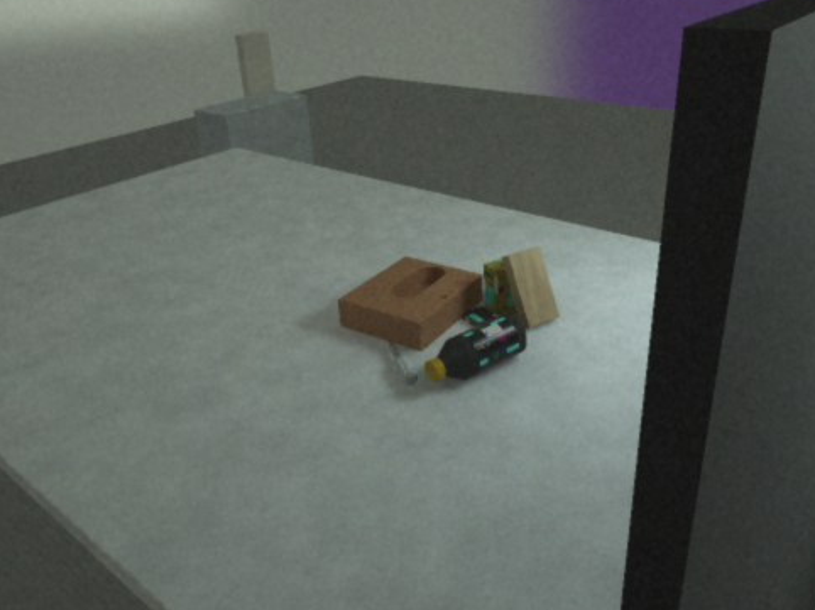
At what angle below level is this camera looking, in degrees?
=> 28
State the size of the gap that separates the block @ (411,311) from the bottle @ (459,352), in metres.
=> 0.06
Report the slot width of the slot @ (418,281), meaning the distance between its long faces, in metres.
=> 0.05
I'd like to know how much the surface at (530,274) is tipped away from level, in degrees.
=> 62
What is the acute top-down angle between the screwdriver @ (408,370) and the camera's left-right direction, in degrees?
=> 73
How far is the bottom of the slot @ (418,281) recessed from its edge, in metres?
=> 0.03
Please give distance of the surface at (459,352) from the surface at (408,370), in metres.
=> 0.08
